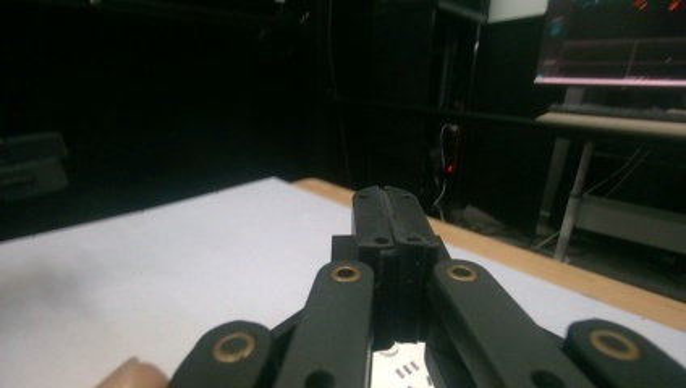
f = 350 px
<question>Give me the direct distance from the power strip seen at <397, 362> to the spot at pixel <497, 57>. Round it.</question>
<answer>218 cm</answer>
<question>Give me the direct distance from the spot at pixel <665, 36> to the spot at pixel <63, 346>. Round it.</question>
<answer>183 cm</answer>
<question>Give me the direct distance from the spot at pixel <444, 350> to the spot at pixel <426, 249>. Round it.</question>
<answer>2 cm</answer>
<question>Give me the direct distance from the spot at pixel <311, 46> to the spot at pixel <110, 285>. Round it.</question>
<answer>141 cm</answer>
